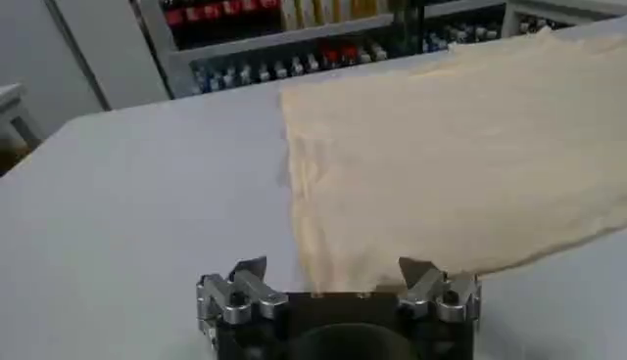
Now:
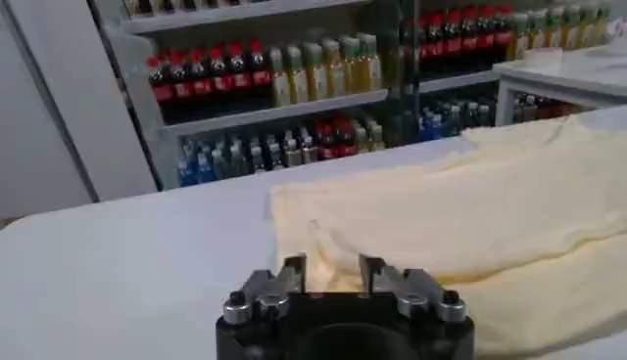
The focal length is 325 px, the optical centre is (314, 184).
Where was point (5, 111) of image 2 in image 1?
[22, 37]
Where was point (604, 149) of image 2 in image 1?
[562, 58]
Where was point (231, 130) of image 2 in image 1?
[241, 56]
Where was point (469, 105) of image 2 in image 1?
[477, 30]
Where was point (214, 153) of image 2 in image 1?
[225, 78]
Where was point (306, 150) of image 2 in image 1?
hidden
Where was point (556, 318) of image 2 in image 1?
[466, 160]
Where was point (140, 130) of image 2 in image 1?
[156, 54]
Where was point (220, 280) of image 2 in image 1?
[237, 148]
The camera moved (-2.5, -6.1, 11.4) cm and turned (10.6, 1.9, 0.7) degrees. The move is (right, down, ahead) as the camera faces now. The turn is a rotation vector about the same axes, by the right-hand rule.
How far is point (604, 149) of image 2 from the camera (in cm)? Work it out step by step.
In image 1: (562, 58)
Lens distortion: small
With the camera's turn undone = (562, 58) rotated by (-10.6, -1.9, -0.7) degrees = (532, 123)
Parallax in x = 532 − 604 = -72 px
Pixels from centre = 532 − 314 = 218 px
Depth = (focal length × move right − pixels from centre × move ahead) / parallax = (325 × (-2.5) − 218 × 11.4) / (-72) = (-812.5 − 2485.2) / (-72) = -3297.7 / (-72) = 45.8 cm
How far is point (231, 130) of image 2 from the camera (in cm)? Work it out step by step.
In image 1: (241, 56)
Lens distortion: small
With the camera's turn undone = (241, 56) rotated by (-10.6, -1.9, -0.7) degrees = (233, 122)
Parallax in y = 122 − 130 = -8 px, too small to triangulate
Estimated depth ≈ 144.6 cm
